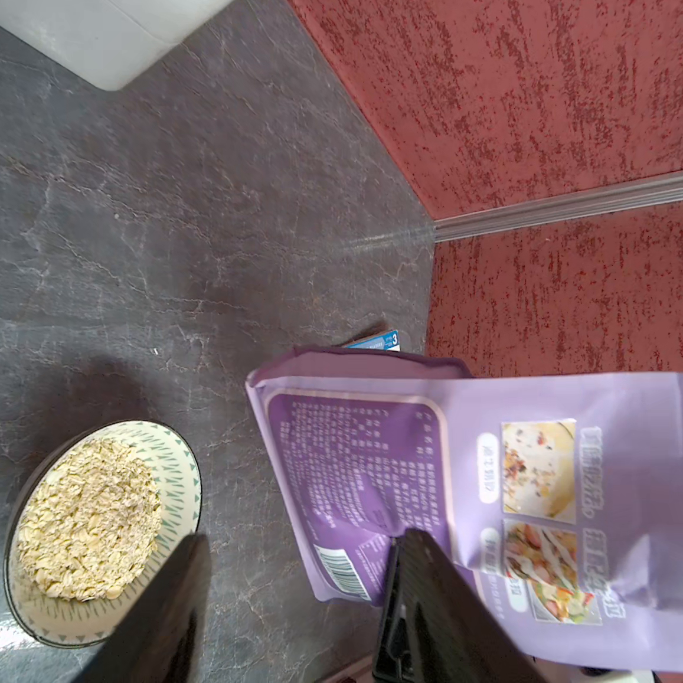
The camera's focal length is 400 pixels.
The white three-drawer box near (86, 17) vs the oats near (86, 520), closer to tool tip?
A) the white three-drawer box
B) the oats
B
Identify whether the bowl near (182, 465) is left or right of the gripper in the image.
A) right
B) left
B
